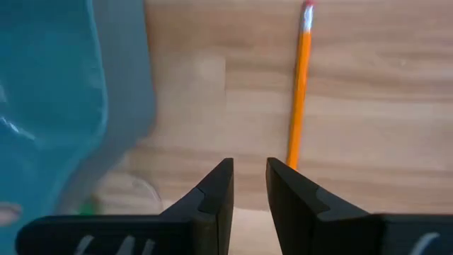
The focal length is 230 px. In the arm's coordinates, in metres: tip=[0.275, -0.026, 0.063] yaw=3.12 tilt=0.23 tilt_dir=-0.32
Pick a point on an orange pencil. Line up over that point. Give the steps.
Orange pencil: at (299, 92)
Where the gripper would land: (265, 124)
Gap right in the picture ≈ 0.022 m
Gap up in the picture ≈ 0.026 m
Picture right, in the arm's axes = (cos(yaw), sin(yaw)) = (cos(3.12), sin(3.12)) = (-1.000, 0.022)
Picture up, in the arm's axes = (-sin(yaw), cos(yaw)) = (-0.022, -1.000)
Move = gap right × picture right + gap up × picture up = 0.022 × (-1.000, 0.022) + 0.026 × (-0.022, -1.000) = (-0.023, -0.026) m
New position = tip + move = (0.275, -0.026) + (-0.023, -0.026) = (0.252, -0.052) m
Distance to move = √((-0.023)² + (-0.026)²) = 0.035 m
Already lined up (within 0.02 m)? 0.035 ≥ 0.02, so no
